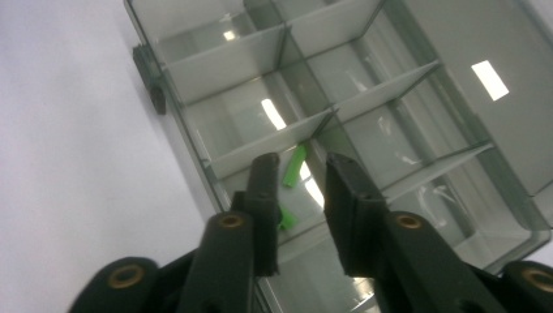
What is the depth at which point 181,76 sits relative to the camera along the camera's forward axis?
136 millimetres

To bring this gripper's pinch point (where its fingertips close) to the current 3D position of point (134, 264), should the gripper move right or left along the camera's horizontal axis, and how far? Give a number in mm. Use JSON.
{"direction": "left", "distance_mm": 38}

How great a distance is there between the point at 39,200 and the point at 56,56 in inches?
3.26

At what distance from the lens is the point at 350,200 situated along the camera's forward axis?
7.5cm

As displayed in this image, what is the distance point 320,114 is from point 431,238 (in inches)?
3.00

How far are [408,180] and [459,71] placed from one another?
9.6cm

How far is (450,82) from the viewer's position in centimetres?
14.2

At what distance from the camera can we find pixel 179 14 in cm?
17.9

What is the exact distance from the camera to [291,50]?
14.3 centimetres

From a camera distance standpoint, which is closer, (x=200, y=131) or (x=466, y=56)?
(x=200, y=131)

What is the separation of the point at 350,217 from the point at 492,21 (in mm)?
221

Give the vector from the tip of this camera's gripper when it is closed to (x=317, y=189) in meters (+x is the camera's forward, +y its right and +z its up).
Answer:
(0.050, 0.015, -0.013)

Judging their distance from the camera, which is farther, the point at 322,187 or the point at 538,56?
the point at 538,56

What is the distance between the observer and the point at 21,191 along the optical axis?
0.146 meters

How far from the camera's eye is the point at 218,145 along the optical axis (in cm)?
16.2

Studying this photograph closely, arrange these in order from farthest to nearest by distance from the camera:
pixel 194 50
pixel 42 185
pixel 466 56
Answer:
pixel 466 56, pixel 194 50, pixel 42 185

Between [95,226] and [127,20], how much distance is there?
0.404ft

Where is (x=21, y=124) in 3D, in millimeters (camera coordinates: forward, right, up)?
(153, -138, 17)

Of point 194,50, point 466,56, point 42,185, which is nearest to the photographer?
point 42,185

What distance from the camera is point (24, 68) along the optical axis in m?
0.160

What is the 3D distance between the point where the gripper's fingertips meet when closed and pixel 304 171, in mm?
51

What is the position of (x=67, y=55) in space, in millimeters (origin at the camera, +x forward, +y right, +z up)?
(164, -122, 59)

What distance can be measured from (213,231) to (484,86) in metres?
0.212

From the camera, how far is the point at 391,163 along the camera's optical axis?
171 mm

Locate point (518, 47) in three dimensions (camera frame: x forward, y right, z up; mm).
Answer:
(202, 174, 78)

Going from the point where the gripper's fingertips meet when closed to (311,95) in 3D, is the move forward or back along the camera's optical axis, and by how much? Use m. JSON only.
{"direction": "forward", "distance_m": 0.033}

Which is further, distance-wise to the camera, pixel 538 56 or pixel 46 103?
pixel 538 56
